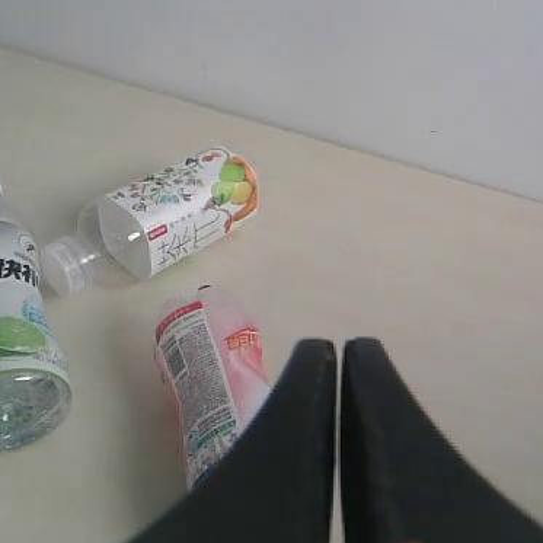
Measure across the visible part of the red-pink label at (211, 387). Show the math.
Actual size ≈ 5.3 cm
Endpoints: (175, 397), (264, 374)
Size in pixels = sqrt((264 - 175)^2 + (397 - 374)^2) = 92 px
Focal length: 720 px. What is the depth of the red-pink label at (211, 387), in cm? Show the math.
Depth = focal length * actual size / size in pixels = 720 * 5.3 / 92 = 41.5 cm
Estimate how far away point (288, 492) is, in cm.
7.3
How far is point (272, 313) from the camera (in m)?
0.536
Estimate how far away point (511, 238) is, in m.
0.645
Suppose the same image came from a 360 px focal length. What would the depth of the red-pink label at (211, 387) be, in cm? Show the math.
Depth = focal length * actual size / size in pixels = 360 * 5.3 / 92 = 20.7 cm
